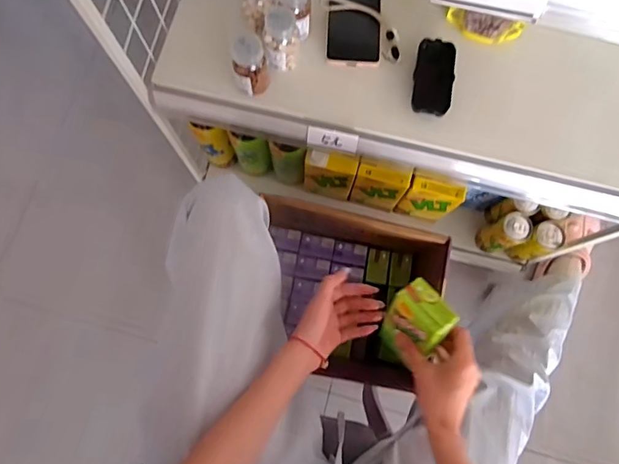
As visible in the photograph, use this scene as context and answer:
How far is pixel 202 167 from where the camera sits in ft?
3.264

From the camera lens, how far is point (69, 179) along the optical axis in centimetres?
115.4

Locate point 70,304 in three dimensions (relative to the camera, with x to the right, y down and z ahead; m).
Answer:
(-0.590, 0.177, 1.181)

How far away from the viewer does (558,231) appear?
858mm

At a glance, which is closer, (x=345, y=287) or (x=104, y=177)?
(x=345, y=287)

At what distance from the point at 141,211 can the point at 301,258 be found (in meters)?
0.552

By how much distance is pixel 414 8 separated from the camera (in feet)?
2.196

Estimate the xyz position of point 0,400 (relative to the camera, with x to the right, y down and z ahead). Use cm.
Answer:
(-71.2, 38.5, 112.2)

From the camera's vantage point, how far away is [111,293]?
4.023 ft

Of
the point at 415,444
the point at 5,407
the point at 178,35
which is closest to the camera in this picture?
the point at 415,444

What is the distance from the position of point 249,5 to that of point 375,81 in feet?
0.642

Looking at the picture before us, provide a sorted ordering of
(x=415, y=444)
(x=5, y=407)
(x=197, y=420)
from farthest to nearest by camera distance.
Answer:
(x=5, y=407) > (x=415, y=444) > (x=197, y=420)

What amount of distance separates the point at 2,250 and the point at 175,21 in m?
0.738

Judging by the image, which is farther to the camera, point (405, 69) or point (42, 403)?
point (42, 403)

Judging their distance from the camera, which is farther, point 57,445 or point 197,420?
point 57,445

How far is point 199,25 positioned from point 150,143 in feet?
1.892

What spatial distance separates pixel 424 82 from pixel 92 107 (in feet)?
2.928

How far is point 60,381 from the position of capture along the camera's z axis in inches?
46.42

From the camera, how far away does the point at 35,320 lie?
1.145 metres

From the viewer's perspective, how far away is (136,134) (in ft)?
3.851

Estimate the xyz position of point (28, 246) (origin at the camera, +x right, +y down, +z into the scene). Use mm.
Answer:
(-652, 32, 1107)

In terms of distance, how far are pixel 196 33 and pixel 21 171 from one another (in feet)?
2.281

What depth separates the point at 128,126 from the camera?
1166 mm
